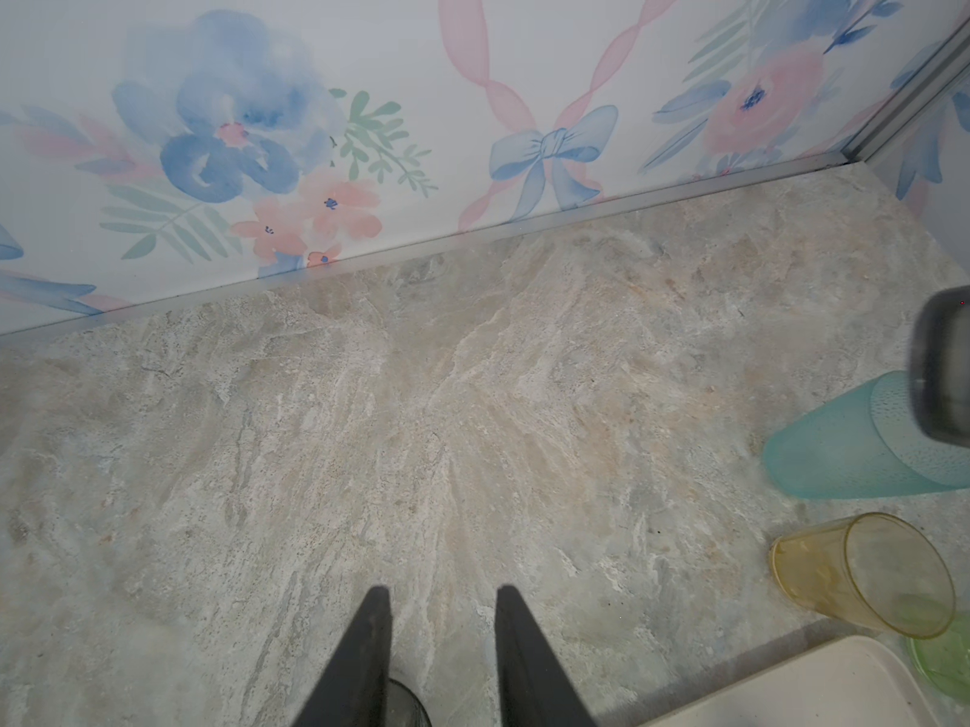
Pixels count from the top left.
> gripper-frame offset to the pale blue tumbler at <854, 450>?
11.8 in right, then 3.8 in down, then 7.1 in forward
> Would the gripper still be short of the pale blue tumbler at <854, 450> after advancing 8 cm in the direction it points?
yes
